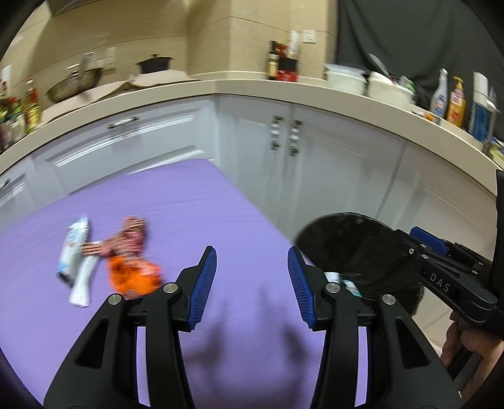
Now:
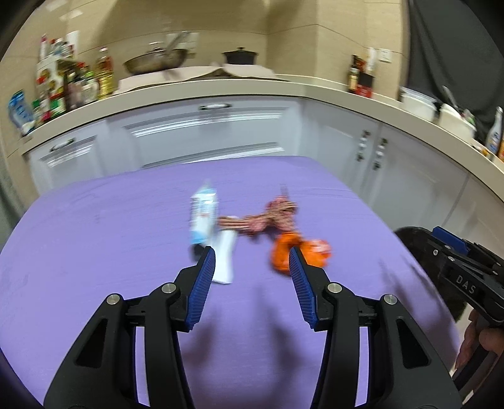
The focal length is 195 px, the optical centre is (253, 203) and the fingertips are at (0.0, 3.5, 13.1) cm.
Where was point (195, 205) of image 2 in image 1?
[68, 236]
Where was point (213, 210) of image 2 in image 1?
[81, 238]
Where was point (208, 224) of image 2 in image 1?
[73, 253]
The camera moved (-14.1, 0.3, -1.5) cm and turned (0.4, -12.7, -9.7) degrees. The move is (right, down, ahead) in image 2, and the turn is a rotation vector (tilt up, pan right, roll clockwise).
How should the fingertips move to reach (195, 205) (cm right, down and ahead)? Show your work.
Match in image 1: (68, 236)
Lens distortion: too large to triangulate
Depth by eye: about 24.4 cm
Right of the camera: about -7.5 cm
Down from the camera: about 0.3 cm
Offset = (right, down, depth) - fingertips = (-7.5, 0.3, 24.4) - (0.0, 3.5, 13.1) = (-7.5, -3.2, 11.3) cm
Between the fingers? no
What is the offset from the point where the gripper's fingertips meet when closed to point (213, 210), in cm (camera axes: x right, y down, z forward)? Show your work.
Match in image 1: (81, 238)
Lens distortion: too large to triangulate
Depth by eye: about 25.1 cm
Right of the camera: about -5.3 cm
Down from the camera: about 0.9 cm
Offset = (right, down, depth) - fingertips = (-5.3, 0.9, 25.1) - (0.0, 3.5, 13.1) = (-5.3, -2.6, 12.0) cm
Between the fingers? no
